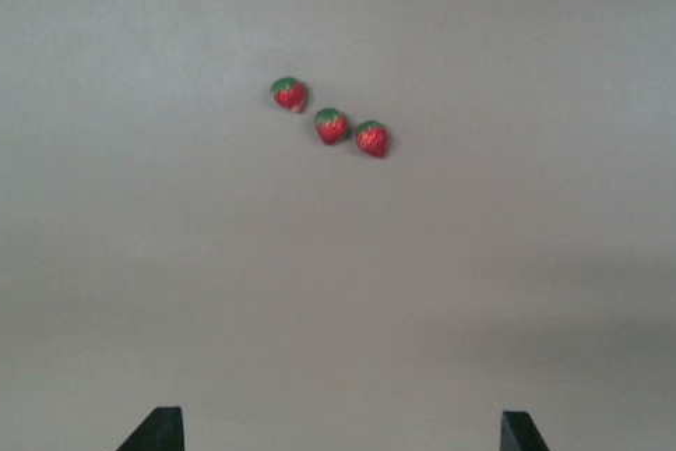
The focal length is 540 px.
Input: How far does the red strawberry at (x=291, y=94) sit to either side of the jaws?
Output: 77 millimeters to the left
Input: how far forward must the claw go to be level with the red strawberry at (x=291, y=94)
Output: 393 millimeters
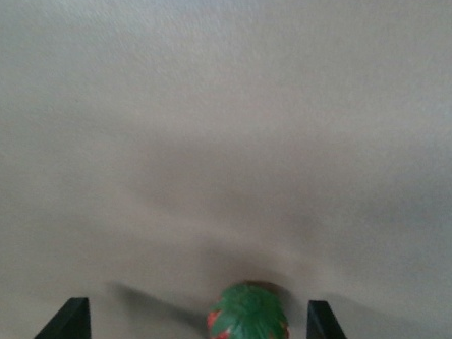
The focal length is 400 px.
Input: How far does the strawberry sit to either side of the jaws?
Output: 17 millimeters to the right
